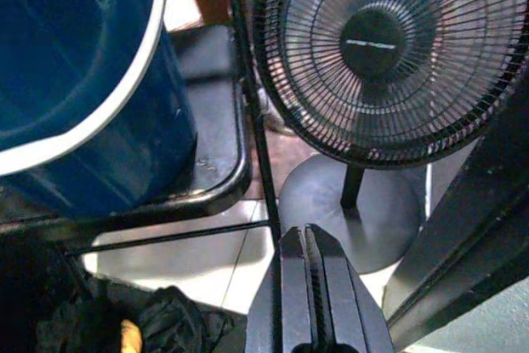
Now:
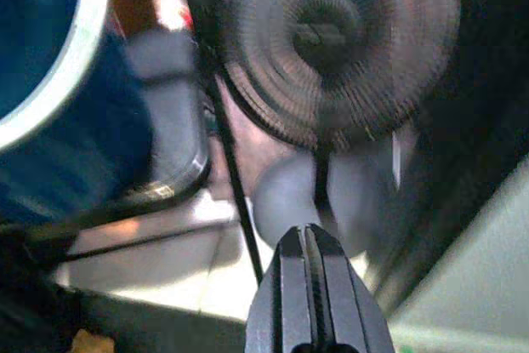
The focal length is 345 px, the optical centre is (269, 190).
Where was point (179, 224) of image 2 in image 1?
[208, 222]
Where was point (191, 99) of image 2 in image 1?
[234, 102]
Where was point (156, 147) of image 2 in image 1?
[195, 150]
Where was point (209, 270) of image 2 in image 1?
[234, 268]
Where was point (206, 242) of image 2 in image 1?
[232, 241]
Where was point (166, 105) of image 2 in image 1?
[205, 106]
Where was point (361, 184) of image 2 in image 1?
[392, 190]
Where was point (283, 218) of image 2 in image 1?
[310, 220]
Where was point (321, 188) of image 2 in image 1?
[351, 193]
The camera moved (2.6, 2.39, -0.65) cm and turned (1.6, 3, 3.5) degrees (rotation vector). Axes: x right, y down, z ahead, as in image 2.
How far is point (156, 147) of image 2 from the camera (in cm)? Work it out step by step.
Same point in image 1: (195, 150)
Lens distortion: small
With the camera's turn undone = (195, 150) rotated by (-1.6, -3, -3.5) degrees = (174, 164)
Disparity in x = 174 - 156 = 18 px
Pixels from centre = 174 - 269 = -95 px
Depth = (focal length * move right - pixels from centre * move ahead) / disparity = (345 * 2.6 - (-95) * (-0.65)) / 18 = (897 - 61.75) / 18 = 835.25 / 18 = 46.4 cm
